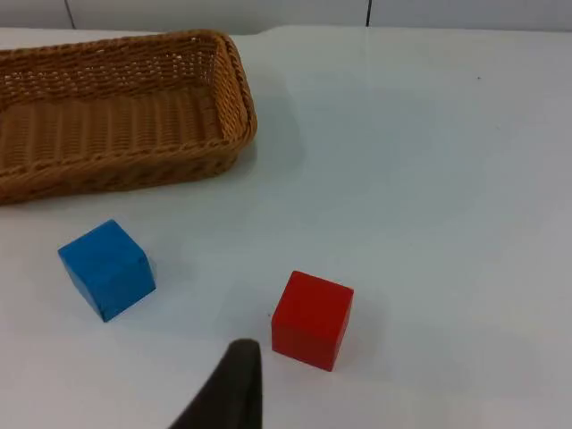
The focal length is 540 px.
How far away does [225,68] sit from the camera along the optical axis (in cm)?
56.7

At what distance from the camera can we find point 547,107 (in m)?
0.613

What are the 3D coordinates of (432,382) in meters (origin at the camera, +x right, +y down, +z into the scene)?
(0.109, 0.114, 0.407)

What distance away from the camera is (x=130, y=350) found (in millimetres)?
424

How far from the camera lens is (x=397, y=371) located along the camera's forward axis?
41.3 centimetres

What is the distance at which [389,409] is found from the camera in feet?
1.294

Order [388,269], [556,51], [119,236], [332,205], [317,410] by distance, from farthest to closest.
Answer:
[556,51]
[332,205]
[388,269]
[119,236]
[317,410]

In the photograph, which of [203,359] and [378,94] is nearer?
[203,359]

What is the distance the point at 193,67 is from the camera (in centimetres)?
60.3

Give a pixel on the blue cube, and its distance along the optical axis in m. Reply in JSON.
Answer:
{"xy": [107, 268], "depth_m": 0.412}

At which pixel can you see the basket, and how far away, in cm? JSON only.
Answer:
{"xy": [116, 169], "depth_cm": 47.5}

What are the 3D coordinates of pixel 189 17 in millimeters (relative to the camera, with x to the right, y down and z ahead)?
(-126, -282, 727)

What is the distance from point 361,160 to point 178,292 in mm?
232

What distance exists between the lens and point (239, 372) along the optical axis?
95 millimetres

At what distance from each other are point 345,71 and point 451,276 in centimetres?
30.6

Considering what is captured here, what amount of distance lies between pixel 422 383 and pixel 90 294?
255mm

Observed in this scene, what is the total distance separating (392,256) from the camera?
48.1 centimetres

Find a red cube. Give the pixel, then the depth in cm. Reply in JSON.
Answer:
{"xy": [312, 319], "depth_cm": 38.0}

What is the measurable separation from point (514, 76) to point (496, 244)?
0.265 m

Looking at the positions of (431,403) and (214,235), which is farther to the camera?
(214,235)
